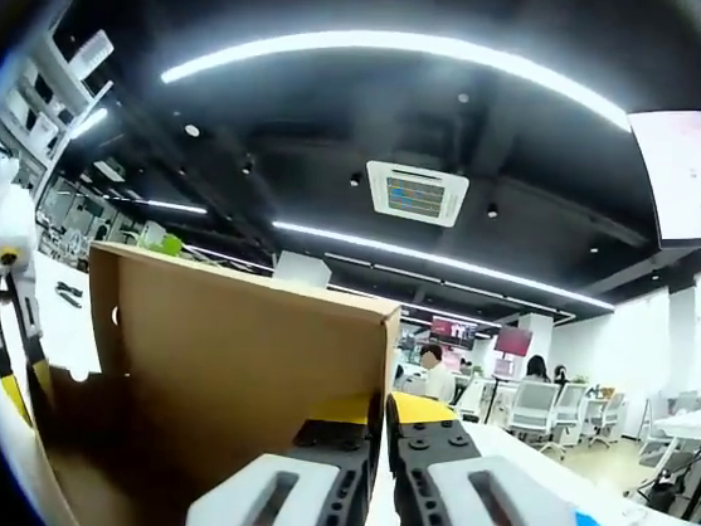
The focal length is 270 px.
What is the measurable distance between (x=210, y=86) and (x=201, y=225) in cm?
364.2

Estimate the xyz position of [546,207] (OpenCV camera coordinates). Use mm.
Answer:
(2013, -612, 2158)

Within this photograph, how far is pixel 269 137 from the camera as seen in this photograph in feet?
8.173

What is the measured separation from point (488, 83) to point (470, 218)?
171.9 centimetres

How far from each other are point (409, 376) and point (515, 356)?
1650mm

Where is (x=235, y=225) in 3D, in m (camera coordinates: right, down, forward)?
(-2.217, -0.725, 4.761)

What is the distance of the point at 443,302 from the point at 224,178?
4717mm

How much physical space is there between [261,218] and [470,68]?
3.784m

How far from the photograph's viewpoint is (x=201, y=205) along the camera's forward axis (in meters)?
4.281

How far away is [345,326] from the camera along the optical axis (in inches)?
4.24

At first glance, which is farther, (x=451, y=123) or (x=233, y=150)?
(x=233, y=150)

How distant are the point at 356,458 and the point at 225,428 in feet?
0.431

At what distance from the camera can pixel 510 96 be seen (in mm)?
1350

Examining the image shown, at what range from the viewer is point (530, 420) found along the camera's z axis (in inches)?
75.60

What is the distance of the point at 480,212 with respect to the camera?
265.9cm

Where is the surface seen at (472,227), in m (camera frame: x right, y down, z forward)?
(1.475, -0.449, 2.970)

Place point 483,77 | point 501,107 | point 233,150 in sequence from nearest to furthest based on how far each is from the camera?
1. point 483,77
2. point 501,107
3. point 233,150

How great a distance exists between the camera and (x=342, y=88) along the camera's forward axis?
1773 mm

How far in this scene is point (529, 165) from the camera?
183.5cm

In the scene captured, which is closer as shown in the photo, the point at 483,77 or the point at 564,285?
the point at 483,77

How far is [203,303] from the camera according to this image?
14.1 centimetres

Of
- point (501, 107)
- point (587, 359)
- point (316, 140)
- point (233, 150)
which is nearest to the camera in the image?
point (501, 107)
